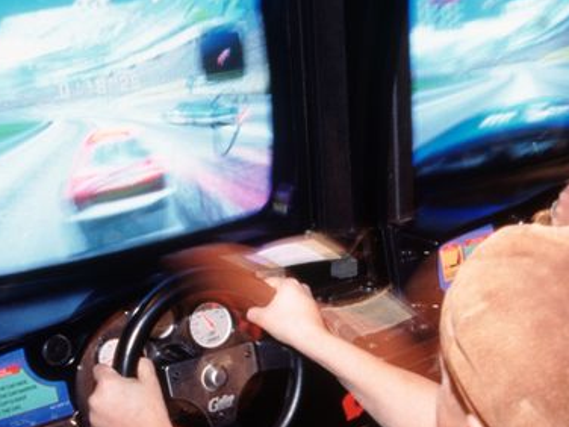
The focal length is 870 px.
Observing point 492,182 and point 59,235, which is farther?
point 492,182

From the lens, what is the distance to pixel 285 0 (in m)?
1.91

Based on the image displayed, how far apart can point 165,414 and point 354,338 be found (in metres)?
0.48

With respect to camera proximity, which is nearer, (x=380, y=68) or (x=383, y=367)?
(x=383, y=367)

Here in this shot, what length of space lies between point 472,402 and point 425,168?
4.53ft

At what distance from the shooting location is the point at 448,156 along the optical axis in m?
2.23

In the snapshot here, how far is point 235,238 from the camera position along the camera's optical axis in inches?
77.8

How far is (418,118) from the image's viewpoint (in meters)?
2.15

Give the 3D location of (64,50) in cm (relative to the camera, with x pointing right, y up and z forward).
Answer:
(-40, 30, 170)

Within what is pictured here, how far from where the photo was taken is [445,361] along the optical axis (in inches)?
37.8

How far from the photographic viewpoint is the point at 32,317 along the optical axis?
68.7 inches

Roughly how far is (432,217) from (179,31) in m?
0.79

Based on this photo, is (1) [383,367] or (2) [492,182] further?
(2) [492,182]

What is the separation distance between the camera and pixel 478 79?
222cm

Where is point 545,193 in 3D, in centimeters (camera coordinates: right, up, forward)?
(70, 6, 230)

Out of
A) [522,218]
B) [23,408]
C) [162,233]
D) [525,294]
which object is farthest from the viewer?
[522,218]

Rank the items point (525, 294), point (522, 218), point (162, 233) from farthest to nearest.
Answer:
point (522, 218) > point (162, 233) > point (525, 294)

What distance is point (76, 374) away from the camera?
1622mm

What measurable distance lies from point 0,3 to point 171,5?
32 centimetres

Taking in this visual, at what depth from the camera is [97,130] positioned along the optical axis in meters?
1.78

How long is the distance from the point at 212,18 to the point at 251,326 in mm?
633

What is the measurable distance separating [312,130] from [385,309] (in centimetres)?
44

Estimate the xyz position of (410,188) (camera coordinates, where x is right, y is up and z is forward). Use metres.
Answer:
(0.31, 0.06, 2.11)
